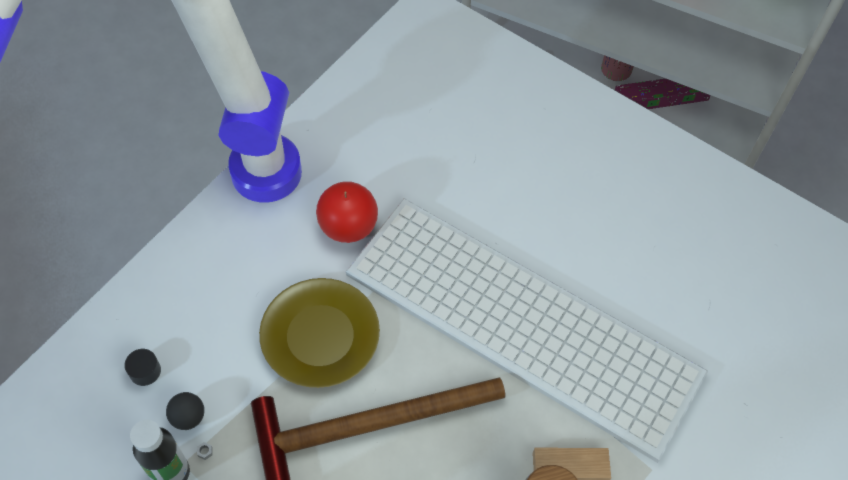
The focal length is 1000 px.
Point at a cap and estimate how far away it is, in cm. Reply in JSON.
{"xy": [142, 367], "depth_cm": 115.8}
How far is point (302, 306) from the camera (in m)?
1.221
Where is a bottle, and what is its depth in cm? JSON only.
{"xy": [158, 452], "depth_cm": 102.3}
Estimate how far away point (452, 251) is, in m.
1.252
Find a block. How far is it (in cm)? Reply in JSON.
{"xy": [576, 461], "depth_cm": 111.8}
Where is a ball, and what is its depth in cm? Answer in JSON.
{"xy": [185, 411], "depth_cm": 111.5}
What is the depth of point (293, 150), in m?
1.301
